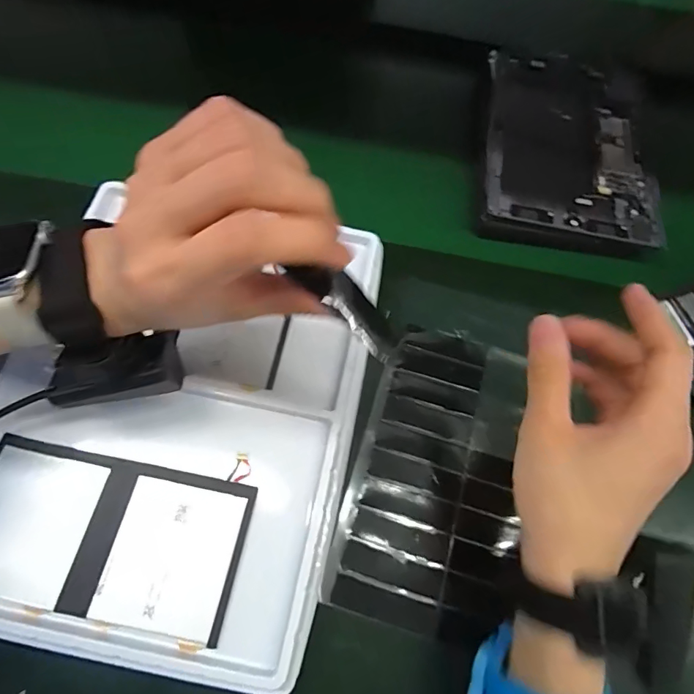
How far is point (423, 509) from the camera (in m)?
0.33
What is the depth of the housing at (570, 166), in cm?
46.9
